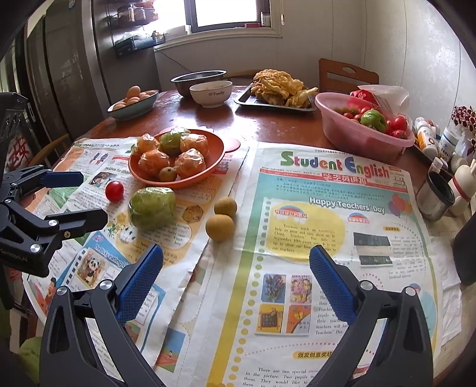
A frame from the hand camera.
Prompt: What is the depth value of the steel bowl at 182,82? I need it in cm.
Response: 45.8

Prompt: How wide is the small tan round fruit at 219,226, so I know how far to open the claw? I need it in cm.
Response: 2.6

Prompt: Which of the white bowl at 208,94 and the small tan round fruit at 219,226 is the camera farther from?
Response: white bowl

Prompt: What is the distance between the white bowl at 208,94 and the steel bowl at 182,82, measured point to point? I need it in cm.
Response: 15.6

